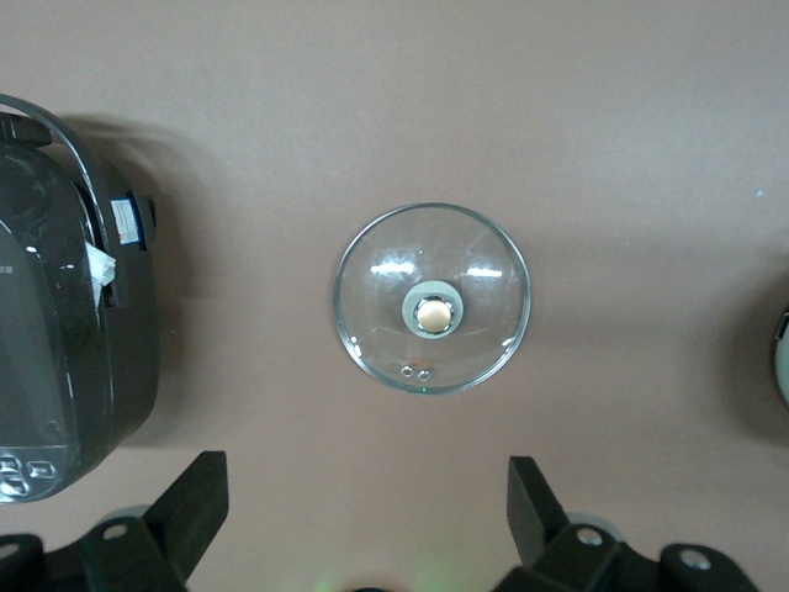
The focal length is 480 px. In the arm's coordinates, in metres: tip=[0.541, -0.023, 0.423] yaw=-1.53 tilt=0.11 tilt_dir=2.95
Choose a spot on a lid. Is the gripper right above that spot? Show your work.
Lid: pixel (430, 315)
Going straight down, the gripper lands at: (398, 283)
Gap right in the image ≈ 0.036 m
Gap up in the image ≈ -0.027 m
Image right, in the arm's axes = (cos(yaw), sin(yaw)) = (cos(-1.53), sin(-1.53)) = (0.041, -0.999)
Image up, in the arm's axes = (-sin(yaw), cos(yaw)) = (0.999, 0.041)
Move = gap right · image right + gap up · image up = 0.036 · (0.041, -0.999) + (-0.027) · (0.999, 0.041) = (-0.025, -0.037) m
New position = tip + move = (0.541, -0.023) + (-0.025, -0.037) = (0.516, -0.060) m
Length of the move = √((-0.025)² + (-0.037)²) = 0.045 m
Lined up (within 0.02 m)? 0.045 ≥ 0.02, so no
